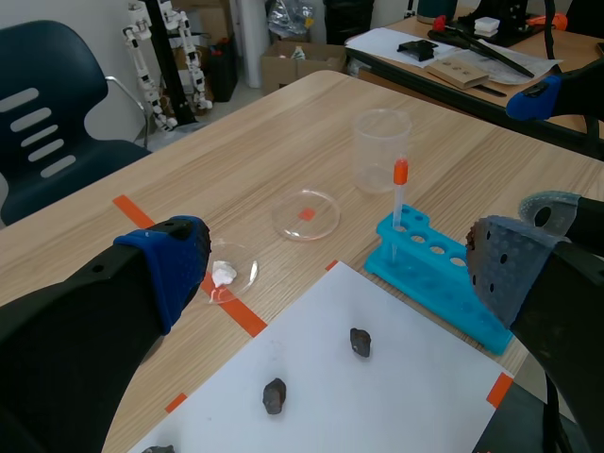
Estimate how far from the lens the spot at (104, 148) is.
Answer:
Roughly 115.9 cm.
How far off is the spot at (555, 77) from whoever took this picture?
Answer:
Roughly 24.8 cm.
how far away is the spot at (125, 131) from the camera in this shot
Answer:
Looks like 185.5 cm.
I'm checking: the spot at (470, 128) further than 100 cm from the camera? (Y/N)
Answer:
N.
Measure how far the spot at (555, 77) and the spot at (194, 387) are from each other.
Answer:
It comes to 38.2 cm.
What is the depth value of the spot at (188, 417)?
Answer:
About 32.6 cm.
